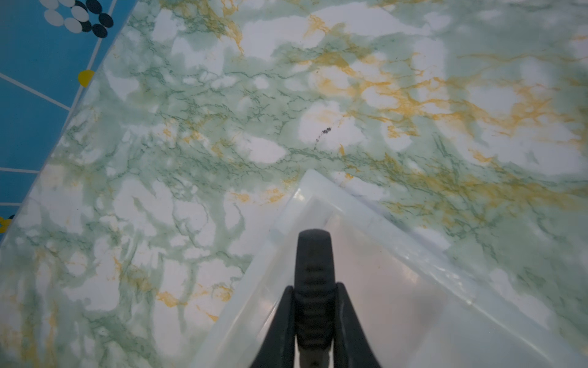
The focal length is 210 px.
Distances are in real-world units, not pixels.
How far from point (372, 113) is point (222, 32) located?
19.3 centimetres

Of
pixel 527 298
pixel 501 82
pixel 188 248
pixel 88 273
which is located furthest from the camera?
pixel 88 273

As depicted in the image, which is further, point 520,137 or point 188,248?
point 188,248

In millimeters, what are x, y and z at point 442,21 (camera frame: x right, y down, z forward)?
(116, -126, 176)

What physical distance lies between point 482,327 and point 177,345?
24.9 centimetres

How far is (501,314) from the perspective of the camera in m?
0.137

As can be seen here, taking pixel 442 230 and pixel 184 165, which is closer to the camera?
pixel 442 230

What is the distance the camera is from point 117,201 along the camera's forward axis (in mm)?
235

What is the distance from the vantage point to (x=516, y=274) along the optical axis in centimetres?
13.8

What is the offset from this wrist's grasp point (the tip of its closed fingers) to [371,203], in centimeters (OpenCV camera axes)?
(5.4, -3.1, 7.4)

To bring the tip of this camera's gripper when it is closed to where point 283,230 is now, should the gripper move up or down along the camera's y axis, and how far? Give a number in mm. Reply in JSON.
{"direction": "up", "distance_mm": 26}

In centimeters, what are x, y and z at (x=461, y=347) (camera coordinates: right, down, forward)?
(10.4, 10.7, 13.8)

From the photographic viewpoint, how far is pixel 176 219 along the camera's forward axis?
21.1 cm

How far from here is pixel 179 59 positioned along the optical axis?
0.801ft

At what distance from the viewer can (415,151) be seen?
0.545ft

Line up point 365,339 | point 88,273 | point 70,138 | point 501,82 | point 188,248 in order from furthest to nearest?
point 70,138 > point 88,273 > point 188,248 > point 501,82 > point 365,339

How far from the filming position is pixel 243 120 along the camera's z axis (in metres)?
0.209

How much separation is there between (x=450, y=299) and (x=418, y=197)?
69 millimetres

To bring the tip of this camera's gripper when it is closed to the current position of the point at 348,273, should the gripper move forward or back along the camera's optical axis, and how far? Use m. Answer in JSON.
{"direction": "forward", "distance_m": 0.068}

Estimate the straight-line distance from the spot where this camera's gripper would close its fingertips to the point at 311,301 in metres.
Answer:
0.016

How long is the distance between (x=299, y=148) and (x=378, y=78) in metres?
0.090

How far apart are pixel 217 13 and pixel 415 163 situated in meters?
0.266

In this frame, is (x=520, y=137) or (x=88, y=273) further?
(x=88, y=273)

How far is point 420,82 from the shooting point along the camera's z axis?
17.3 cm

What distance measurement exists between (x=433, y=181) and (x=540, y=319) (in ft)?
0.336

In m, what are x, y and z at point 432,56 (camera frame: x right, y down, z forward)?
(0.105, -0.096, 0.174)

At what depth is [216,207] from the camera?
0.202 metres
